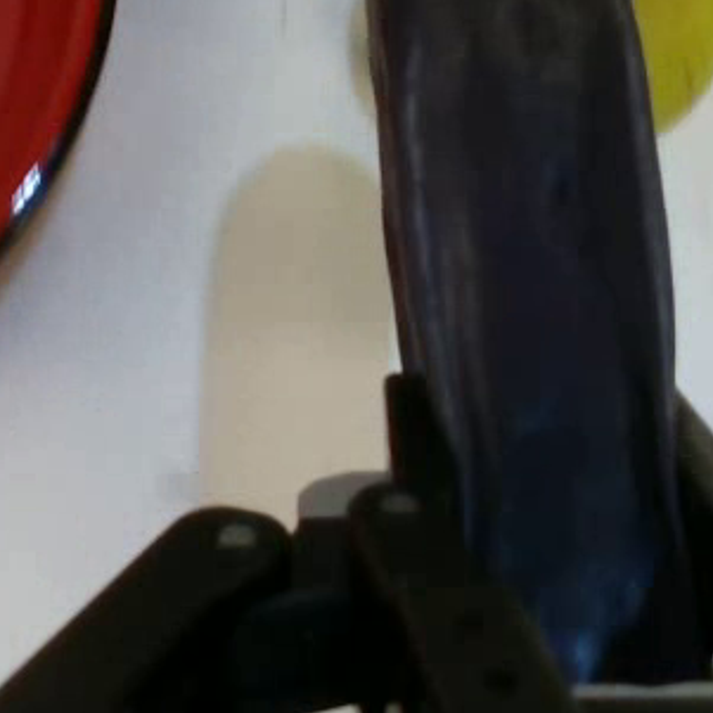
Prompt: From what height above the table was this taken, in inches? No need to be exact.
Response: about 13 inches

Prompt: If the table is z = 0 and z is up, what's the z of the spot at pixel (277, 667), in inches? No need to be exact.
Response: about 8 inches

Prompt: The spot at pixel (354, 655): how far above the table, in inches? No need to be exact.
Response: about 7 inches

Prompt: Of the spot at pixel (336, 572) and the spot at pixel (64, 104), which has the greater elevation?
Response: the spot at pixel (336, 572)

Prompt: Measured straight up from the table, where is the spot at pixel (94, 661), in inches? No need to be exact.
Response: about 8 inches

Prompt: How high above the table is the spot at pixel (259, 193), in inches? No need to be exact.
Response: about 0 inches

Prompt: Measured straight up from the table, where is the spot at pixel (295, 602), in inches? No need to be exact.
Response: about 8 inches

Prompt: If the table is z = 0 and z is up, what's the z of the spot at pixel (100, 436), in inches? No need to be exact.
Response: about 0 inches

